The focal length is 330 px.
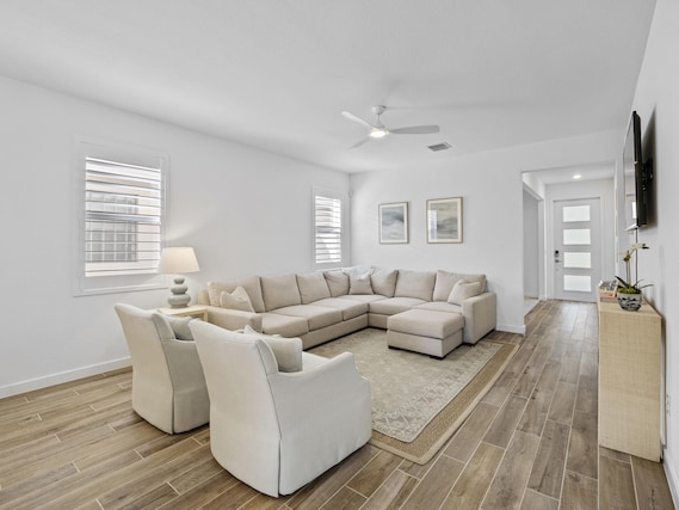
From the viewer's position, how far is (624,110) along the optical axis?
3685 mm

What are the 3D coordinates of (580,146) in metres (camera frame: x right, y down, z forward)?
(3.22, -1.45, 4.52)

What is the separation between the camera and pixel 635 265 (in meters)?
3.26

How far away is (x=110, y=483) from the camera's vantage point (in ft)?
6.18

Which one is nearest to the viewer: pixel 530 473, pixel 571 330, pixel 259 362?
pixel 259 362

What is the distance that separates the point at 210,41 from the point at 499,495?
342cm

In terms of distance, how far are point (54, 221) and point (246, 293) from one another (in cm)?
207

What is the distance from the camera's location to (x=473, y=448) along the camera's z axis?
2229 mm

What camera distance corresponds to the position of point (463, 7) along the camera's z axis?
2.08m

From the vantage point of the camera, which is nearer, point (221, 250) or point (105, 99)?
point (105, 99)

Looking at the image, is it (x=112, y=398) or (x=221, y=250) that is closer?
(x=112, y=398)

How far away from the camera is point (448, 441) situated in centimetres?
231

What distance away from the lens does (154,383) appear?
8.00 feet

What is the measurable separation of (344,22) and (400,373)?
311 centimetres

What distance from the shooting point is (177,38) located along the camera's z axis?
7.76 ft

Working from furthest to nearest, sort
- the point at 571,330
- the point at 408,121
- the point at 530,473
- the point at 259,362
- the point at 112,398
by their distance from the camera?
the point at 571,330
the point at 408,121
the point at 112,398
the point at 530,473
the point at 259,362

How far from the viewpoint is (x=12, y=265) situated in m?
2.93

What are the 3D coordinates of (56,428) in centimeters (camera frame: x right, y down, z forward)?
(-212, 130, 245)

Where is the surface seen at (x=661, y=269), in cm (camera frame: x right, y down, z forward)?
(202, 9, 213)

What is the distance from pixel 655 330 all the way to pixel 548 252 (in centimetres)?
655

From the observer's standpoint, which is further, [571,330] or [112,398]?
[571,330]

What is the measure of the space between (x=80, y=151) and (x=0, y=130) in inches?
22.5

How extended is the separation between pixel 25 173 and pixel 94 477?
271 centimetres
